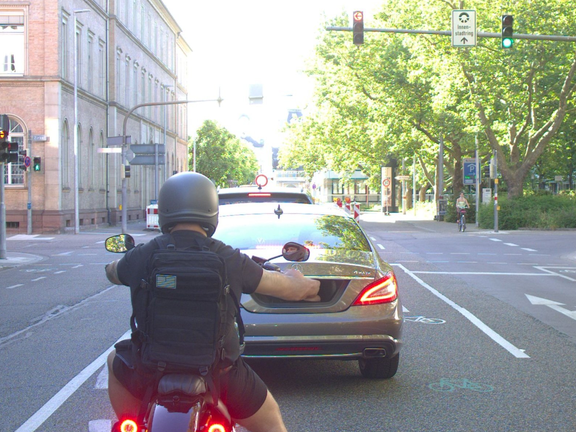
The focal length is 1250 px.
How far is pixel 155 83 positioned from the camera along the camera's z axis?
2879 inches

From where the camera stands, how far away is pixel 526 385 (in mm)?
10116

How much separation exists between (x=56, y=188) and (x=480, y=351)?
125 feet

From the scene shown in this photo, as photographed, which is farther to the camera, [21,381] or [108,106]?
[108,106]

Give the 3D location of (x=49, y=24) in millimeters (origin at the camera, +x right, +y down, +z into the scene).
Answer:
(-9192, -7346, 48386)

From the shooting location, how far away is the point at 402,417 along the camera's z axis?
8527mm

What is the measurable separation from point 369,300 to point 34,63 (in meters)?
41.8

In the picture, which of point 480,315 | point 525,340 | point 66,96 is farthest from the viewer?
point 66,96

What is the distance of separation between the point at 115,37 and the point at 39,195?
13252mm

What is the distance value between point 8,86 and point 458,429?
4245cm

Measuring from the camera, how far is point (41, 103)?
4846cm

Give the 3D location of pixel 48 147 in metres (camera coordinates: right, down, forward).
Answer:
(-9.25, -2.61, 48.48)

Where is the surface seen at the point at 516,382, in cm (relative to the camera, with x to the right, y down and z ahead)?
(188, 136, 1029)

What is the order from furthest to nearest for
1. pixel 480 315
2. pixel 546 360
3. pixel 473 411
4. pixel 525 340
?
pixel 480 315 → pixel 525 340 → pixel 546 360 → pixel 473 411

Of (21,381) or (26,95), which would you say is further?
(26,95)

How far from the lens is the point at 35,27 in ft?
160

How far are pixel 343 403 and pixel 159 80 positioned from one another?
6684 centimetres

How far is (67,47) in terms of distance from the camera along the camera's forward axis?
159 feet

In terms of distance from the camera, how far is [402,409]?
348 inches

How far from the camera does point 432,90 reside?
69557mm

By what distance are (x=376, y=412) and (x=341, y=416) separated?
0.29 metres

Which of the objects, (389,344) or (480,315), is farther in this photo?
(480,315)

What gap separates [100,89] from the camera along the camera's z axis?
55.3m
